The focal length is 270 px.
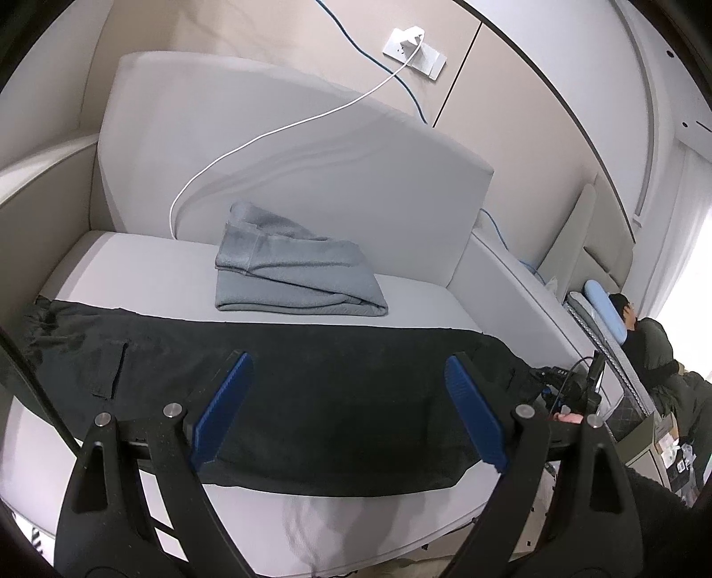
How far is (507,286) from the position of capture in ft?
2.38

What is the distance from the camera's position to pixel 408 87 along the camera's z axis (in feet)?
2.41

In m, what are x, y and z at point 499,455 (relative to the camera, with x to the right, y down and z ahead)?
(0.046, 0.054, 0.065)

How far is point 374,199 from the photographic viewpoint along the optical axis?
752 mm

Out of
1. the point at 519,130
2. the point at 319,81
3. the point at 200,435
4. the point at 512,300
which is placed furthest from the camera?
the point at 519,130

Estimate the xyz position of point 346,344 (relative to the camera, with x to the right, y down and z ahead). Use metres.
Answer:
(-0.012, 0.111, 0.503)

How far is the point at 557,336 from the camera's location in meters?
0.55

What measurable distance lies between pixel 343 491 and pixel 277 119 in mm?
749

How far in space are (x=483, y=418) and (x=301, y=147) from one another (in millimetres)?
686

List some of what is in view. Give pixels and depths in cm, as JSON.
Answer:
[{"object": "pale grey cushioned sofa", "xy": [276, 186], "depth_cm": 65.1}, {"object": "white wall socket", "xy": [428, 62], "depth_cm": 69.1}, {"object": "grey sofa seat", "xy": [147, 262], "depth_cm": 50.5}]

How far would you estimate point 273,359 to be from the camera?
42.1cm

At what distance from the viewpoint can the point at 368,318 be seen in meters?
0.67

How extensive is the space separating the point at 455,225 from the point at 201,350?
82.4cm

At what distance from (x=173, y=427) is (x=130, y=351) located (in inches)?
15.17

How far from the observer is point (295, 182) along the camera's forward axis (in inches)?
26.05

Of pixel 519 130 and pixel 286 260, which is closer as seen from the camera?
pixel 286 260

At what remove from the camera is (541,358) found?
1.923ft

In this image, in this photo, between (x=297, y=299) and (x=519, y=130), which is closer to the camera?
(x=297, y=299)
